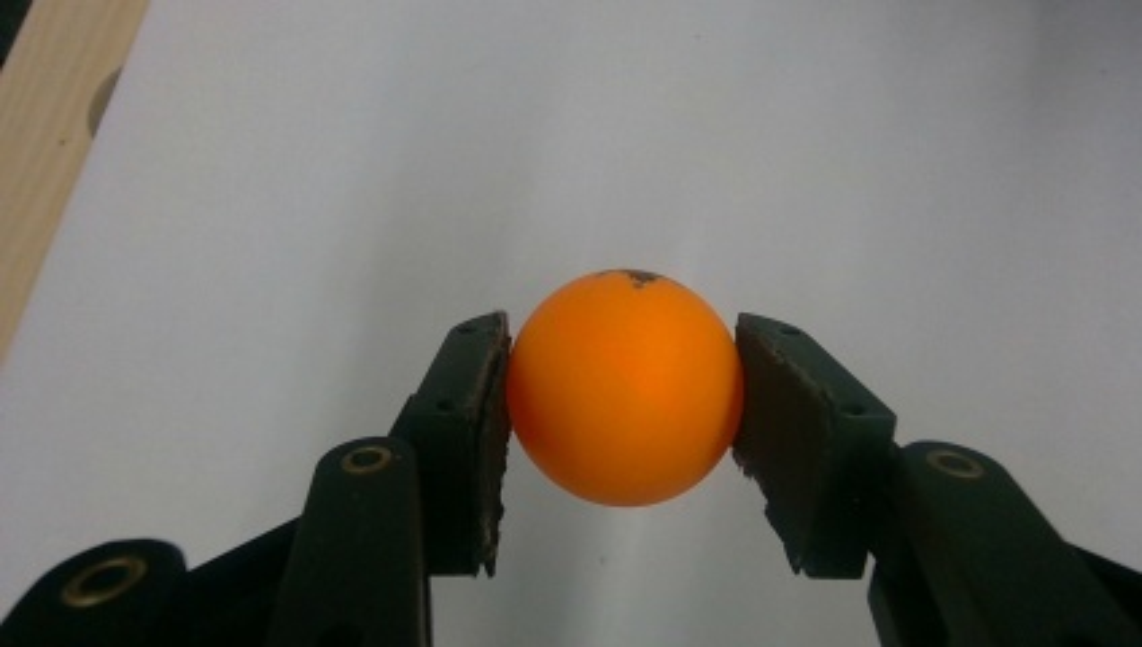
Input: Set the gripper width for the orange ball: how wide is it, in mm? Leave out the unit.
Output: 34
